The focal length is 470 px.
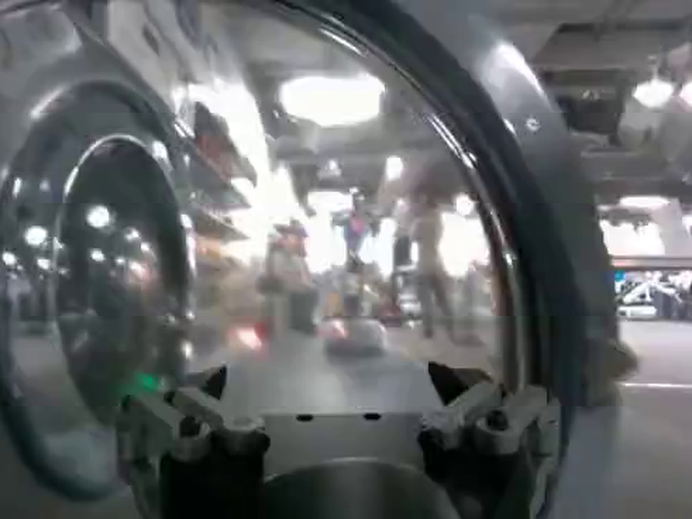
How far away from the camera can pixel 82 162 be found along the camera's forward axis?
53.8 centimetres

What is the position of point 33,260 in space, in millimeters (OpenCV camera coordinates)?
(-324, 1, 453)

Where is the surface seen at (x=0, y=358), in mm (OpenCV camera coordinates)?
(-324, 93, 407)

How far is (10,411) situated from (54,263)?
157 millimetres

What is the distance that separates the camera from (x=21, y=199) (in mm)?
436

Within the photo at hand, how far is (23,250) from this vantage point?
0.440 metres

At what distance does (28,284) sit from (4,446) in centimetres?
15.5

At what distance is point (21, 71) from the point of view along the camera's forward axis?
0.426 meters

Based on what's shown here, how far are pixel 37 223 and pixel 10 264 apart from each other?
2.23 inches

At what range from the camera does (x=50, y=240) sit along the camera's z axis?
1.574ft

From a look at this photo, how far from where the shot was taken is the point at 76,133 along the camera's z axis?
0.524 metres

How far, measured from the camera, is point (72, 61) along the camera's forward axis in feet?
1.633

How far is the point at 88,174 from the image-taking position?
550 millimetres

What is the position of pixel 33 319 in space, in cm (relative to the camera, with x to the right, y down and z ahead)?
(-32.3, 6.2, 45.1)

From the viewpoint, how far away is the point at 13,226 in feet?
1.399
